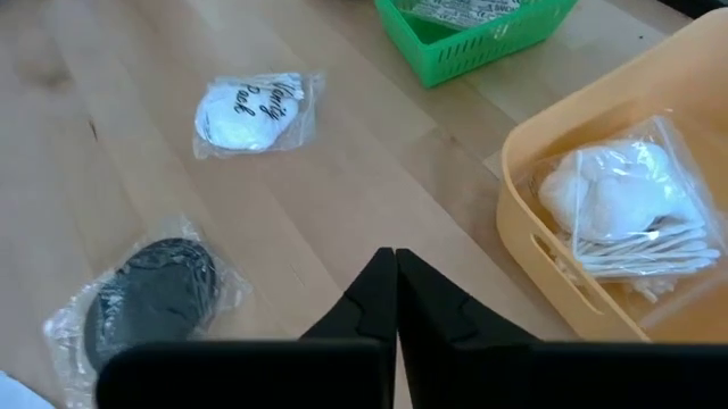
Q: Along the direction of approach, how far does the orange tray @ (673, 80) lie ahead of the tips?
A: 17.1 centimeters
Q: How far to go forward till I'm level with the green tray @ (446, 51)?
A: 20.2 centimeters
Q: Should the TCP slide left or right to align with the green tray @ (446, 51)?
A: right
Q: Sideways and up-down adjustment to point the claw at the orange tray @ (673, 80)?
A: right 20.4 centimeters and up 4.7 centimeters
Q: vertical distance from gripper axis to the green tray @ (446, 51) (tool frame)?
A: up 6.6 centimeters
